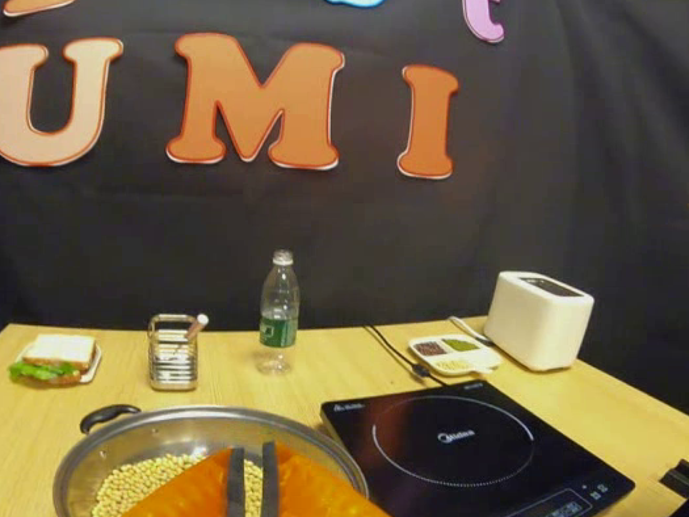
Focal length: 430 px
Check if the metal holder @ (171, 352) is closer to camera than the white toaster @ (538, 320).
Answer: Yes
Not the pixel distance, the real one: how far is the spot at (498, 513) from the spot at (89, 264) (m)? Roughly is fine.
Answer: It's about 0.89 m.
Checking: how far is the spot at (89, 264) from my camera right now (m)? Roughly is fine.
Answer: Approximately 0.79 m.
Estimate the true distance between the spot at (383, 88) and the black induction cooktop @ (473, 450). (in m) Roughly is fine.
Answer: Best guess: 0.83 m.
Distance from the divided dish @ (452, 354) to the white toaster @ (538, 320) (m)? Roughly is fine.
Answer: About 0.17 m.
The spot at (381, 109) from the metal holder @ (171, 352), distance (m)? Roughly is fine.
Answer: 0.73 m or so.
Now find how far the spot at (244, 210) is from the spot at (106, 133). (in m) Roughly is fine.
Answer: Roughly 0.35 m.
